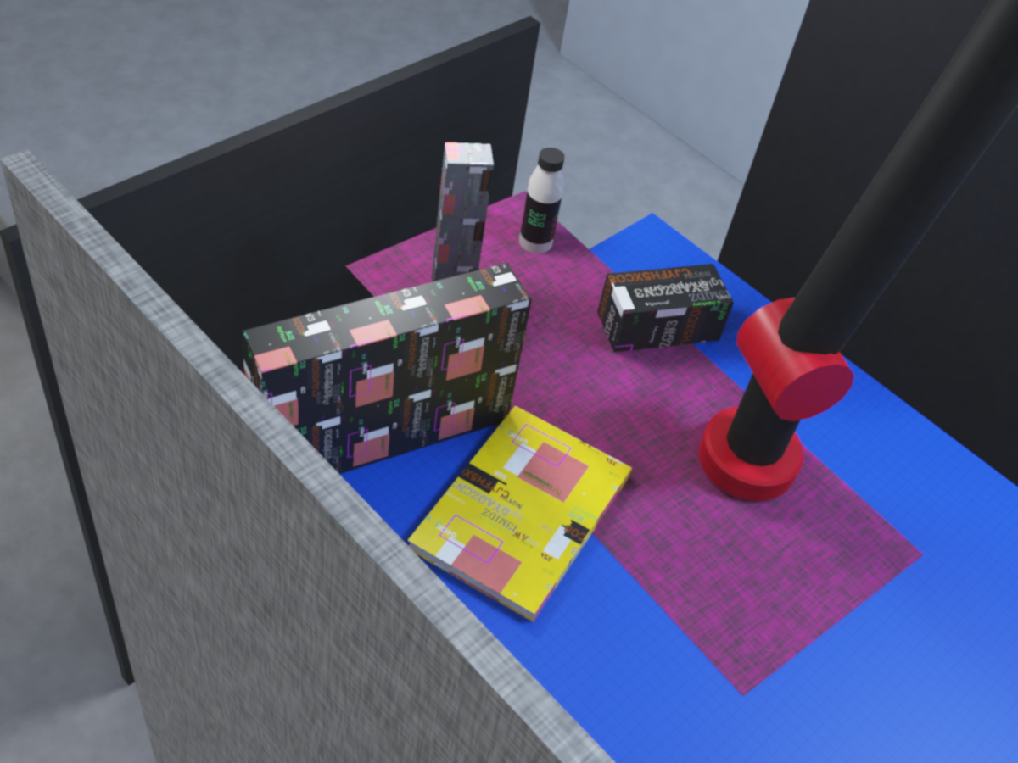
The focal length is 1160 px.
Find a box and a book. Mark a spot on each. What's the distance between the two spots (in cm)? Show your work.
Box: pixel (461, 208), depth ≈ 126.2 cm
Book: pixel (520, 512), depth ≈ 116.4 cm
Offset in the image plane ≈ 32.6 cm
Depth offset = 126.2 − 116.4 = 9.8 cm
Straight-line distance = √(offset in the image plane² + depth offset²) = √(32.6² + 9.8²) = 34.0 cm
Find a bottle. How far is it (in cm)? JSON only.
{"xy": [543, 202], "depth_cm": 138.1}
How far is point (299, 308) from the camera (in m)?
1.557
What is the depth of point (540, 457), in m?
1.213
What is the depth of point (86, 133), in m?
2.757
